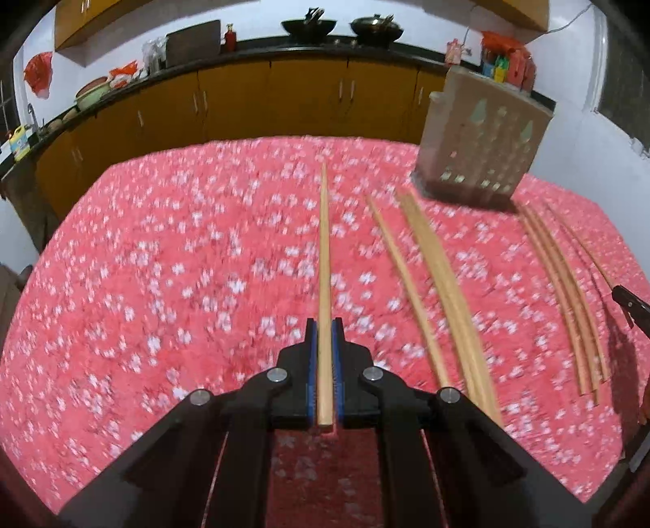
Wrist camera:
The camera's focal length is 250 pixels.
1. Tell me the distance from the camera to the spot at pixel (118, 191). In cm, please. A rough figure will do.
The depth is 25 cm.
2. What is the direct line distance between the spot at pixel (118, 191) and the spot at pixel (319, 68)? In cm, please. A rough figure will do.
115 cm or so.
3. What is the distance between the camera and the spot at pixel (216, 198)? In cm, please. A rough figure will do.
The spot at pixel (216, 198) sits about 23 cm away.
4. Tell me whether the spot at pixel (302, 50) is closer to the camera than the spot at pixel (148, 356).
No.
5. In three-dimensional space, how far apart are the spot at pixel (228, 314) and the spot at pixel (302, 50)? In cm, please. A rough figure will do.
They're about 129 cm apart.
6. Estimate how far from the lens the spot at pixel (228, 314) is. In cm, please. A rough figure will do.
I'd estimate 15 cm.
